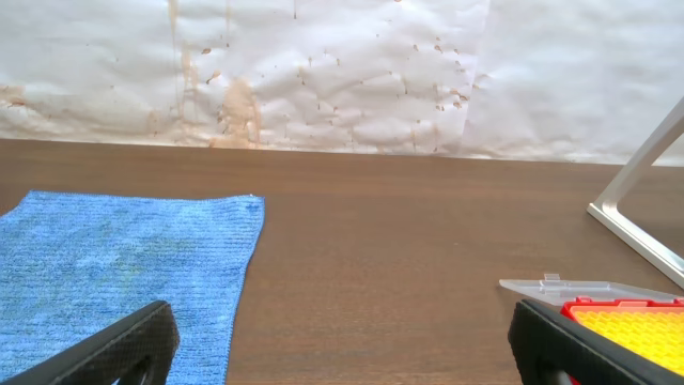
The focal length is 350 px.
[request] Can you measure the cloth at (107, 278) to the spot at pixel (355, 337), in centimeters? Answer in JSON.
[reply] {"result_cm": 23.7}
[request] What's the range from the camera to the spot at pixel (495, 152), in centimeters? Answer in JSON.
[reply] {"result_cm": 64.2}
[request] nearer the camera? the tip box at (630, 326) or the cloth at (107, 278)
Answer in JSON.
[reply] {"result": "tip box"}
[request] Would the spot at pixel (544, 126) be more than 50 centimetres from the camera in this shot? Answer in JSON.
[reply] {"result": true}
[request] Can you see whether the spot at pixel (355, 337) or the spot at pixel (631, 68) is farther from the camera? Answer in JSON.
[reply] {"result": "spot at pixel (631, 68)"}
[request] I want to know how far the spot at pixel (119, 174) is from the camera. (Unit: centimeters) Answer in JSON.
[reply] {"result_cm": 50.4}
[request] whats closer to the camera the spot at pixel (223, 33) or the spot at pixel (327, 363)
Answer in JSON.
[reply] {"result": "spot at pixel (327, 363)"}
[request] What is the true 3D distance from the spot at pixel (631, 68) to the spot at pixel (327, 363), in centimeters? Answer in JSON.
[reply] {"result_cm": 69.3}
